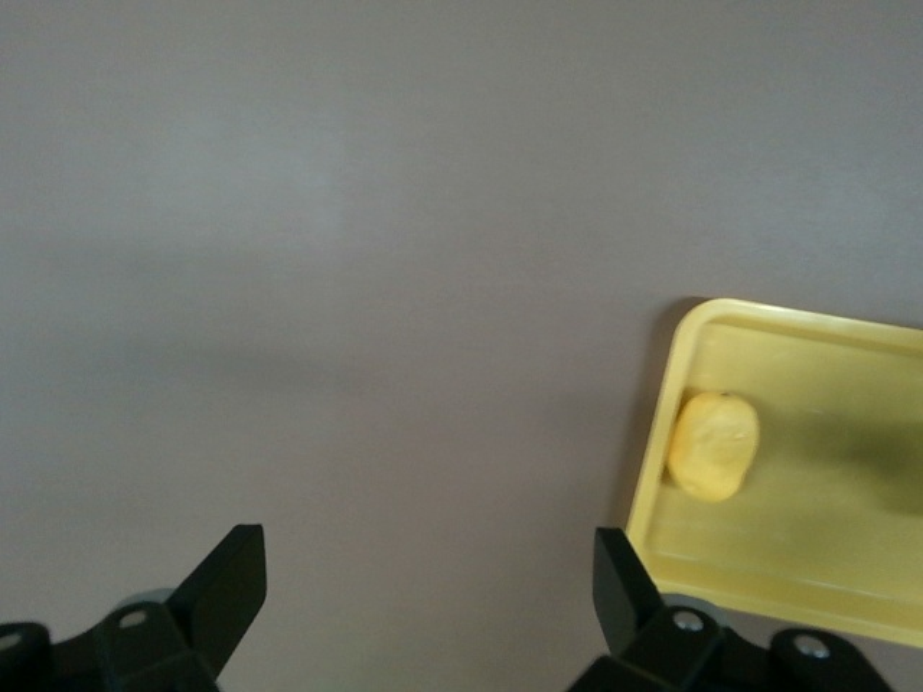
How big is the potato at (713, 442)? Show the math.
Real size ≈ 8.7 cm
Opposite edges: (693, 494), (733, 394)
Size in pixels = √((733 − 693)² + (494 − 394)²) = 108 px
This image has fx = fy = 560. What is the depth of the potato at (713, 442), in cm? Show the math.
Depth = focal length × real size / size in pixels = 560 × 8.7 / 108 = 45.1 cm
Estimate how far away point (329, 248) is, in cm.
48.8
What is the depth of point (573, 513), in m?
0.499
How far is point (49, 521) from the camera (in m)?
0.582
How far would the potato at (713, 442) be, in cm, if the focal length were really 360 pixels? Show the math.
Depth = focal length × real size / size in pixels = 360 × 8.7 / 108 = 29.0 cm
